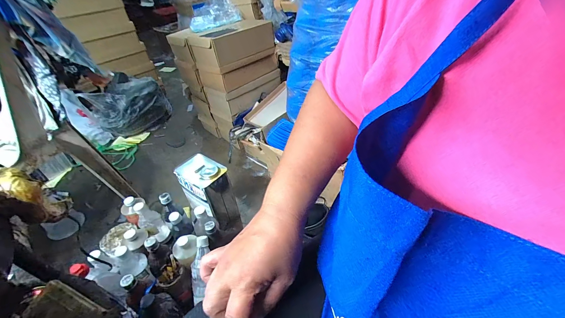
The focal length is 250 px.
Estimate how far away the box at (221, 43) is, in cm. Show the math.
Endpoints: (173, 53), (273, 37)
Physical size ≈ 44.6 cm
Size in the image = √((273 - 173)² + (53 - 37)²) = 101 px
Distance from the camera = focal length · physical size / size in the image = 250 · 44.6 / 101 = 110.4 cm
